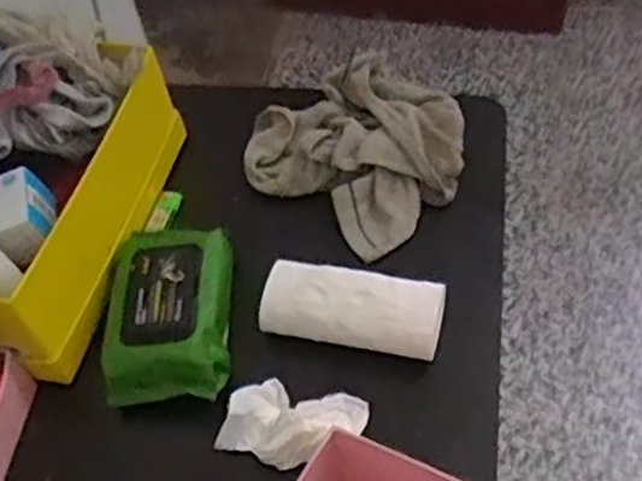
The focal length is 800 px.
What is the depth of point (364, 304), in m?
0.662
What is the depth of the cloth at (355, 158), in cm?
79.9
